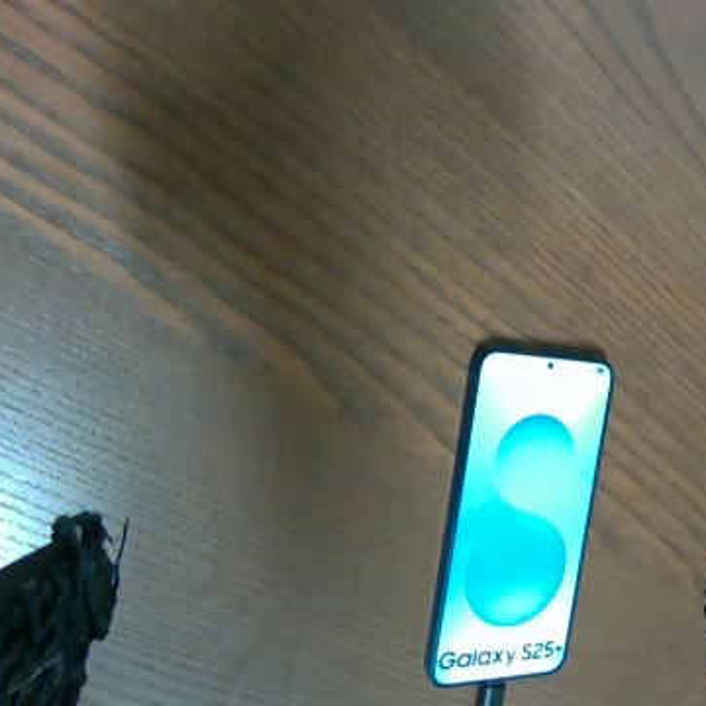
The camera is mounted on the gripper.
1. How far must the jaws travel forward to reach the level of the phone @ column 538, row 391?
18 centimeters
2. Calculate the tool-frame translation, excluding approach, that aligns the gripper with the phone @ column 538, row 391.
Right 6 centimeters, down 7 centimeters
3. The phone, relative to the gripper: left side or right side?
Right
